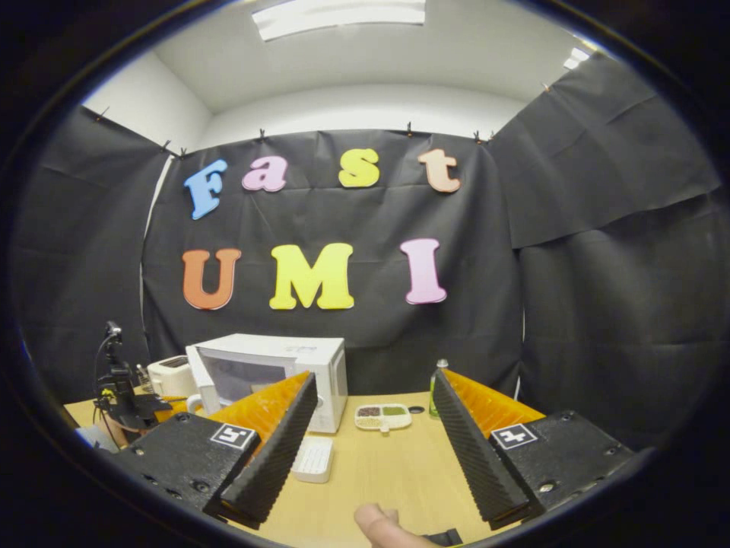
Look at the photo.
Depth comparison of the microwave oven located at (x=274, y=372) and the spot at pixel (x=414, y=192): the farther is the spot at pixel (x=414, y=192).
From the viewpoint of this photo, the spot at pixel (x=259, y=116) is 1107 mm away.
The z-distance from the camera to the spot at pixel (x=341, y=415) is 599 mm.
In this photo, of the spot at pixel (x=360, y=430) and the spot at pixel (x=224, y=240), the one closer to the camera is the spot at pixel (x=360, y=430).
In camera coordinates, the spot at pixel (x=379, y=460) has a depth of 384 mm.
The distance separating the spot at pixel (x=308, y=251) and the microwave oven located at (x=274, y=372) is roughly 562 mm.
